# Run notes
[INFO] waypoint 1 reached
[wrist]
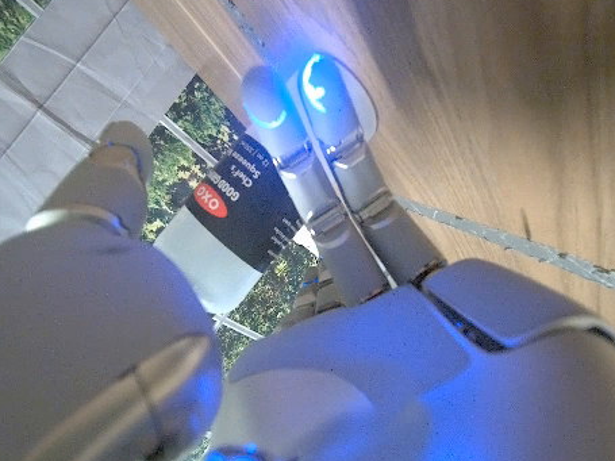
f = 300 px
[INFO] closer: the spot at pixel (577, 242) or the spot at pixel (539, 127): spot at pixel (539, 127)
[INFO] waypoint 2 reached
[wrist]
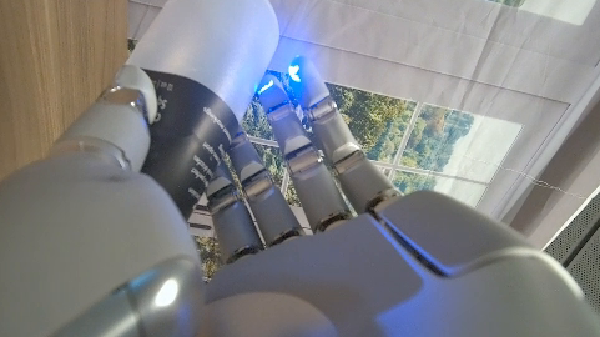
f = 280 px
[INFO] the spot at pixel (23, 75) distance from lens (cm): 23.2
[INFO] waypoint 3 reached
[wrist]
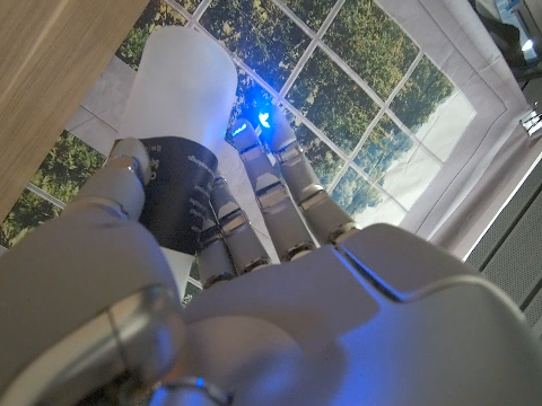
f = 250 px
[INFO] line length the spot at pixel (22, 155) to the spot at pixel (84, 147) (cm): 9.0
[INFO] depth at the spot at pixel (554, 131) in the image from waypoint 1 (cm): 10.5
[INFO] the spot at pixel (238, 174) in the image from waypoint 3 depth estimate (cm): 50.8
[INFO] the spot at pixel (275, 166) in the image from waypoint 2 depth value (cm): 51.6
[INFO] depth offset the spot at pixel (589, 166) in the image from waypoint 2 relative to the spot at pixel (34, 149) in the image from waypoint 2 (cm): 28.2
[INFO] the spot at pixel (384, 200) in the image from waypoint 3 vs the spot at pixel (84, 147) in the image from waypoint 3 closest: spot at pixel (84, 147) in the image from waypoint 3
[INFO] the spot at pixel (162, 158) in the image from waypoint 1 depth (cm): 44.9
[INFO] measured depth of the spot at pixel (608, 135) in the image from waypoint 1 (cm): 9.3
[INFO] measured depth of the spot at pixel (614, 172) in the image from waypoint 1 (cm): 10.0
